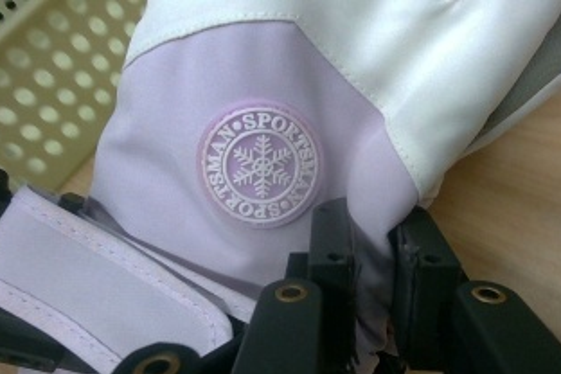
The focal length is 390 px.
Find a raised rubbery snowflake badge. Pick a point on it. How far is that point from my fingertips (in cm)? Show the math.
Where the fingertips would meet: at (359, 245), depth ≈ 11.2 cm
Raised rubbery snowflake badge: at (258, 166), depth ≈ 9.2 cm
Ahead = object depth - fingertip depth = 9.2 - 11.2 = -2.0 cm
Right of the fingertips ≈ -2.5 cm
Down from the fingertips ≈ -2.0 cm
Distance = √(ahead² + right² + down²) = √((-2.0)² + (-2.5)² + (-2.0)²) = 3.8 cm
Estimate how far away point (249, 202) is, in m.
0.093
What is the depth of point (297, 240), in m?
0.097
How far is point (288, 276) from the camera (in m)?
0.086
